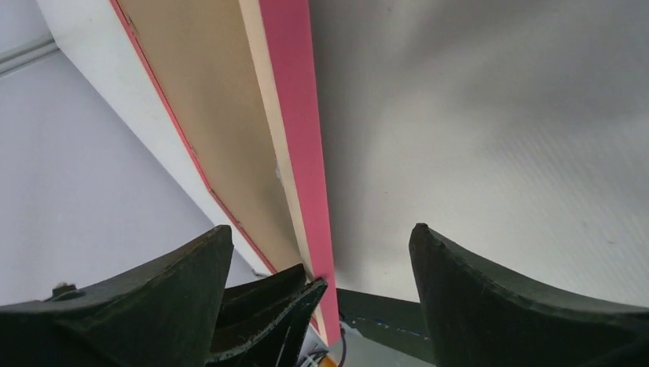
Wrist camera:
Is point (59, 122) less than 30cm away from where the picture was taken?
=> no
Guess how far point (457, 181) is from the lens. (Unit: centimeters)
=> That's 21.0cm.
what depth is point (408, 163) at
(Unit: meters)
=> 0.230m or so.
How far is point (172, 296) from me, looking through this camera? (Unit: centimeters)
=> Approximately 8.6cm.
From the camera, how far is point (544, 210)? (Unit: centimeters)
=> 18.1cm from the camera.
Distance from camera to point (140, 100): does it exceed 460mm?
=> yes
